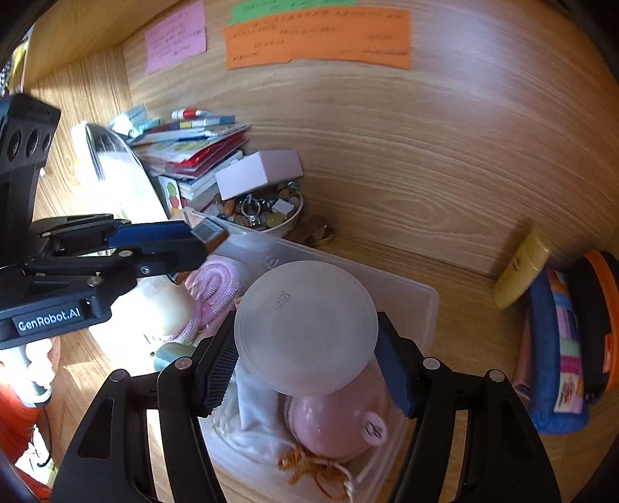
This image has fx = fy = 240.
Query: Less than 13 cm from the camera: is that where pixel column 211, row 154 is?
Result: no
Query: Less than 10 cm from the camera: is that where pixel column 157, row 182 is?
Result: no
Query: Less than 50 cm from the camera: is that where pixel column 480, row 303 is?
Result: yes
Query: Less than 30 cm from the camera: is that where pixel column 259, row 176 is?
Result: yes
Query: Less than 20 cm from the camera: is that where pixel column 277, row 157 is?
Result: no
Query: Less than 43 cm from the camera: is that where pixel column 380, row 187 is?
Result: yes
